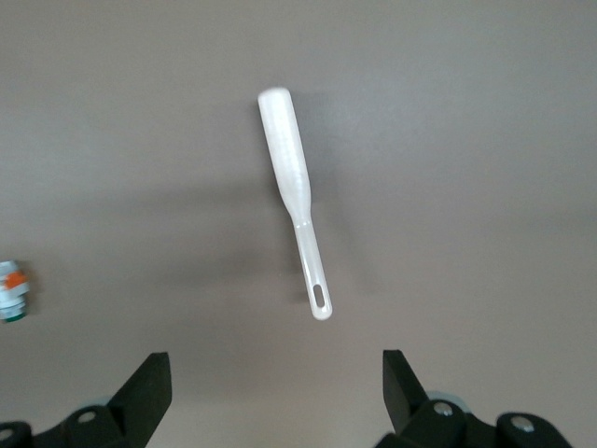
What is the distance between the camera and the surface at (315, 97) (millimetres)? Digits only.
453
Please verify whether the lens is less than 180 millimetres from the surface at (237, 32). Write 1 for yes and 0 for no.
0
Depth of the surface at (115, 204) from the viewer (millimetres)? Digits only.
489
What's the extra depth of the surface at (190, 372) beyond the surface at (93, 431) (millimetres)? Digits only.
444
